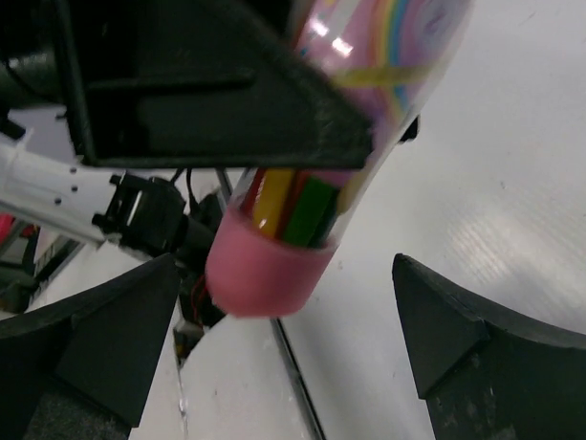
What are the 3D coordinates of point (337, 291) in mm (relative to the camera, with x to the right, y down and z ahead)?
(43, 68, 358)

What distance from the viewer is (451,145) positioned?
0.35m

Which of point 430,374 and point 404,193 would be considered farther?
point 404,193

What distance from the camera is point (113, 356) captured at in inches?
3.86

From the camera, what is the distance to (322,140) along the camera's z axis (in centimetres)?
9.2

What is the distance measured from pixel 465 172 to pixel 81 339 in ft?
1.06

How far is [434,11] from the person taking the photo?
0.09m

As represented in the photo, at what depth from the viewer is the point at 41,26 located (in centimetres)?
14.6

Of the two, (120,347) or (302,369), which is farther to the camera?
(302,369)

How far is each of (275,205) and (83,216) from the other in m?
0.35

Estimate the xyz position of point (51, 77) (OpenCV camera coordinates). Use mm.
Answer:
(-102, -60, 157)

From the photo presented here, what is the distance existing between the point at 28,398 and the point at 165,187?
0.36m

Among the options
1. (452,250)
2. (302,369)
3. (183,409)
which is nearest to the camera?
(452,250)

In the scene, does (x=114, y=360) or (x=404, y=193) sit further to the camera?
(x=404, y=193)

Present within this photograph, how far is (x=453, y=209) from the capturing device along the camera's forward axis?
320mm

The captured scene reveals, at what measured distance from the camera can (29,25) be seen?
0.486ft

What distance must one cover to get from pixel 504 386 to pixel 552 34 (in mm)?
383

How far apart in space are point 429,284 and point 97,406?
93mm

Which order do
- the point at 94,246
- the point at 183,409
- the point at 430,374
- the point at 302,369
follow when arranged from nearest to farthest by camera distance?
the point at 430,374 → the point at 302,369 → the point at 183,409 → the point at 94,246

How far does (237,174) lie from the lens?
555mm

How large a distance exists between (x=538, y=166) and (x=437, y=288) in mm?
247

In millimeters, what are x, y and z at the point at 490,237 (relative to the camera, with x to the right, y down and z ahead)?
(155, 14, 290)

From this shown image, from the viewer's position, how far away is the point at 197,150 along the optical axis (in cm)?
10.8
